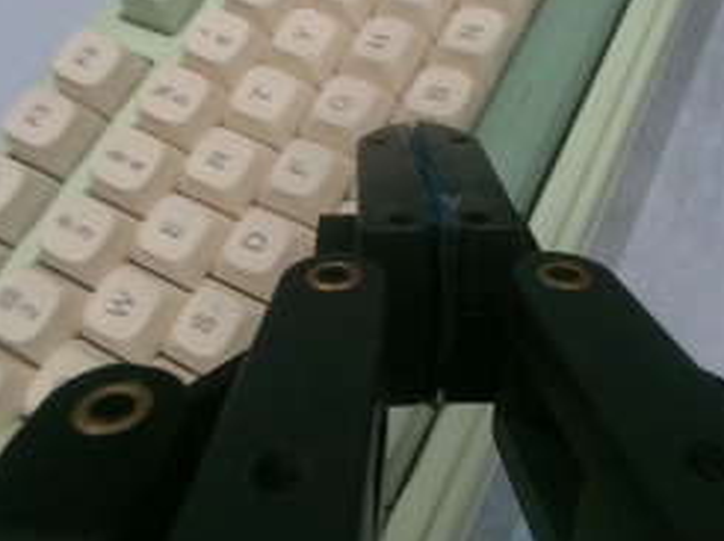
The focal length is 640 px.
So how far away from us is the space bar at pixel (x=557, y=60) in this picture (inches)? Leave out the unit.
5.6
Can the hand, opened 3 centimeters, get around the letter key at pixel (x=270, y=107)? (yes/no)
Yes
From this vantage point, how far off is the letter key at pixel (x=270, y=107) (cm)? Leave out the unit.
14.7
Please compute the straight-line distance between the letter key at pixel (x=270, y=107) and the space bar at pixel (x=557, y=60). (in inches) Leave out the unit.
2.6
